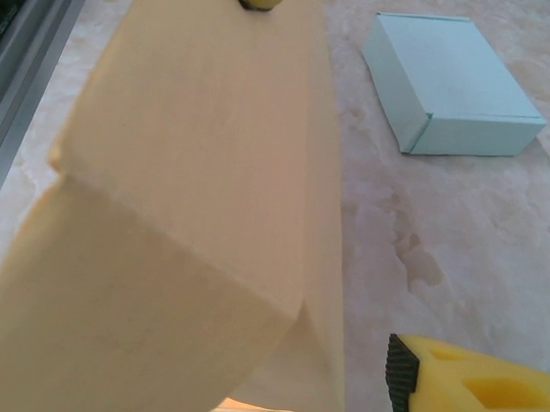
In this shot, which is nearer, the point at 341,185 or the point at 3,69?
the point at 341,185

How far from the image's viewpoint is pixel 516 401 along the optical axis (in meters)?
0.067

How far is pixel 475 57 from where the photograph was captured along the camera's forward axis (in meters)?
0.351

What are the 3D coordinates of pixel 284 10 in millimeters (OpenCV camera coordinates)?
(2, -44, 90)

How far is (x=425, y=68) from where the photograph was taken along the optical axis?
0.331 meters

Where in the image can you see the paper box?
(201,211)

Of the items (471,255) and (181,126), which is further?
(471,255)

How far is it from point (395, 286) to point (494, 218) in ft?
0.350

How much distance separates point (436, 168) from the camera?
323 mm

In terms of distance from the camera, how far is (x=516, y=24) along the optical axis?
1.599 feet

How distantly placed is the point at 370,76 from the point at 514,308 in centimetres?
24.3

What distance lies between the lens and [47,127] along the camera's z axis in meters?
0.304

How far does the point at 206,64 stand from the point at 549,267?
306 mm

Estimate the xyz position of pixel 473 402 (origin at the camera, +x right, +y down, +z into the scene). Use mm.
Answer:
(31, 31, 62)

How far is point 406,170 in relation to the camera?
1.042 feet

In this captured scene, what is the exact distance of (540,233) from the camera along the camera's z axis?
0.293 meters

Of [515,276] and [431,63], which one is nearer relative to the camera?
[515,276]

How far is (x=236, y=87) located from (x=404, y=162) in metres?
0.284
